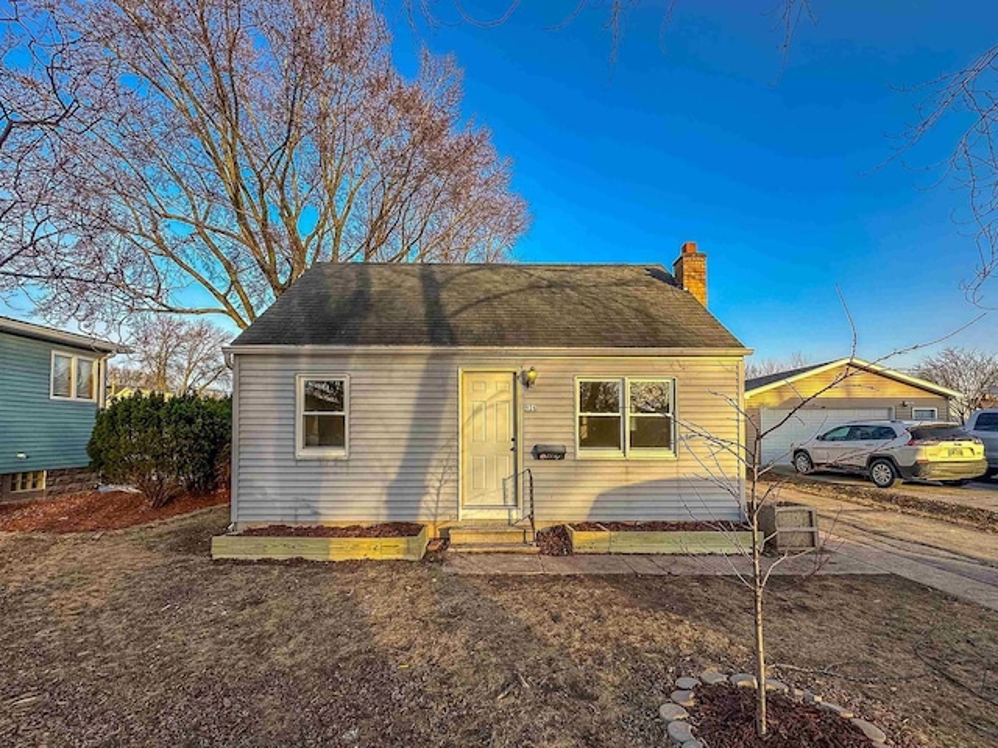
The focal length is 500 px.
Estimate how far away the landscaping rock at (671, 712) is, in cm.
301.0
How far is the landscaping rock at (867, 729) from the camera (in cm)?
275.2
